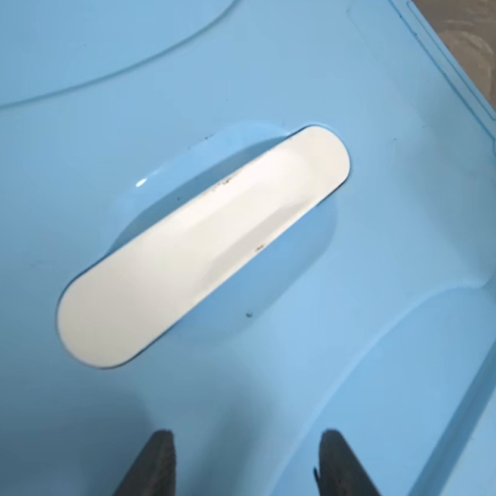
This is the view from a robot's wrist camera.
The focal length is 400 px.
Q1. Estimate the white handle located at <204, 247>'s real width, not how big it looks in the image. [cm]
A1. 2.5 centimeters

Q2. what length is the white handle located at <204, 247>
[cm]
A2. 11.4 centimeters

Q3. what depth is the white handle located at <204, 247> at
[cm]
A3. 11.8 centimeters

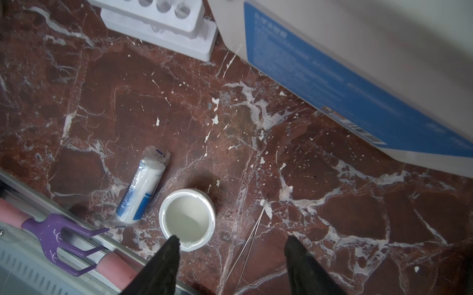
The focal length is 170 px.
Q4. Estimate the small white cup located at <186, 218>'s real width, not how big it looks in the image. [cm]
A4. 7.0 centimeters

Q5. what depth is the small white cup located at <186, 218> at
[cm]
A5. 22.9 centimeters

